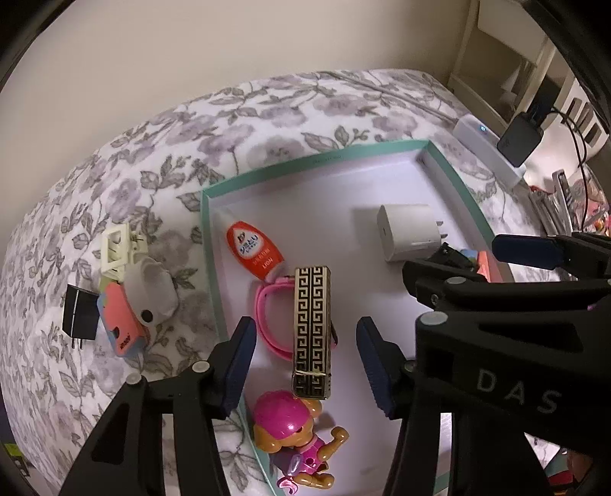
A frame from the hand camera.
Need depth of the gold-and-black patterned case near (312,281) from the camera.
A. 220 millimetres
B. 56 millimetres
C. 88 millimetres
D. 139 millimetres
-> D
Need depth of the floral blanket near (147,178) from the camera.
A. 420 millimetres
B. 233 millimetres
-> B
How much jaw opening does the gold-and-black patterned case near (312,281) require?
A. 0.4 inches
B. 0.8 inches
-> B
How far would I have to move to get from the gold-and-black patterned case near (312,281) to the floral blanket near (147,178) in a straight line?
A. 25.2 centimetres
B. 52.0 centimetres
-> A
